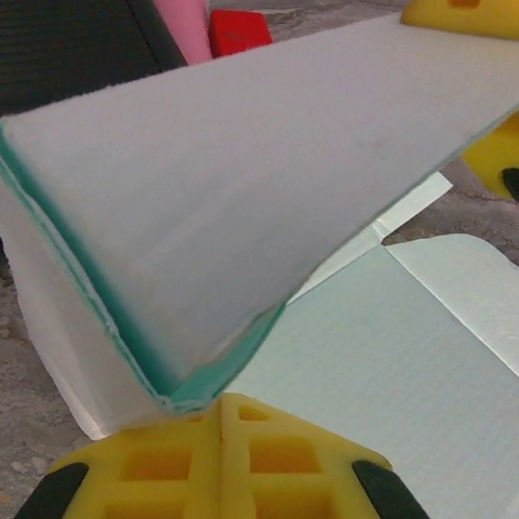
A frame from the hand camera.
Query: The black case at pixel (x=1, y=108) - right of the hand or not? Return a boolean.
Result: False
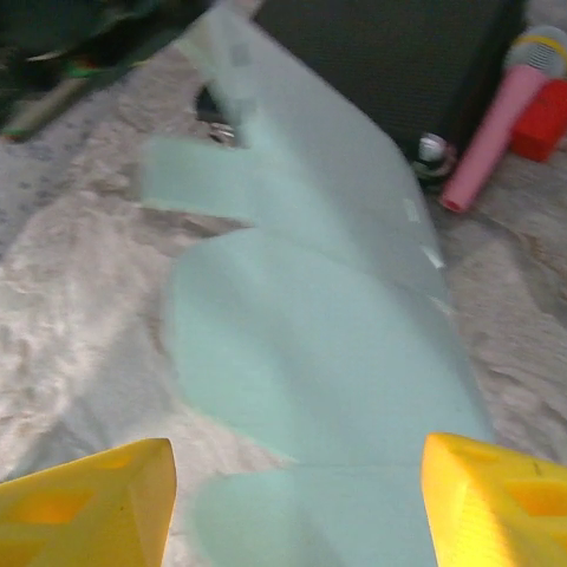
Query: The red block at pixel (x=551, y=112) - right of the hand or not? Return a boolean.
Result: True
